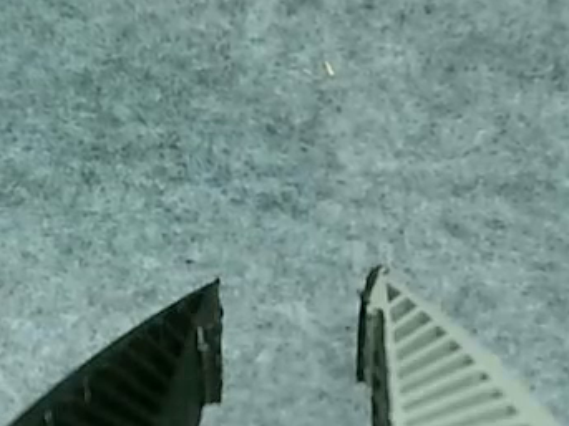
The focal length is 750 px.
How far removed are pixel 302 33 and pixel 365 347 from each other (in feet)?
0.188

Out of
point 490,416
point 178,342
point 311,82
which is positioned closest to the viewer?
point 490,416

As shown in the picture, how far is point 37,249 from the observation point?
141mm

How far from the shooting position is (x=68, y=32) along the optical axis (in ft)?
0.444

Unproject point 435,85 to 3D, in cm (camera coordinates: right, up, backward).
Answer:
(2.8, 2.4, -13.8)

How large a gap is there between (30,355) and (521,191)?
98mm

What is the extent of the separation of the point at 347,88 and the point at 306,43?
0.037 ft

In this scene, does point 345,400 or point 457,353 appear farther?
point 345,400

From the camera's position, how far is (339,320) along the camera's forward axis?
14.4 centimetres

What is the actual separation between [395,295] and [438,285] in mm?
22

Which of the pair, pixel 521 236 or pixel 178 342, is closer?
pixel 178 342

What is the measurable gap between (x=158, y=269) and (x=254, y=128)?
3.2cm

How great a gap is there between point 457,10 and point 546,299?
5.7 centimetres

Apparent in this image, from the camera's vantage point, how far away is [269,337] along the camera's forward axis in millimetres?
144

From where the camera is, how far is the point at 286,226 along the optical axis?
0.141 metres

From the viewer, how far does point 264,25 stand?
0.136 m

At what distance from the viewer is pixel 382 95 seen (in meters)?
0.138

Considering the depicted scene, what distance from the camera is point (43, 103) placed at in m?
0.137

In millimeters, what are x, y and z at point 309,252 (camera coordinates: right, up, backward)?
(5, -8, -142)

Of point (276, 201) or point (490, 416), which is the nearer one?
point (490, 416)

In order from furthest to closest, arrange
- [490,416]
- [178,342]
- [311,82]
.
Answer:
1. [311,82]
2. [178,342]
3. [490,416]

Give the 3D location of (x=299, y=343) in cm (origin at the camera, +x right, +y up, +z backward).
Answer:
(0.3, -2.5, -14.5)

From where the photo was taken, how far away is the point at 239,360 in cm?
14.5
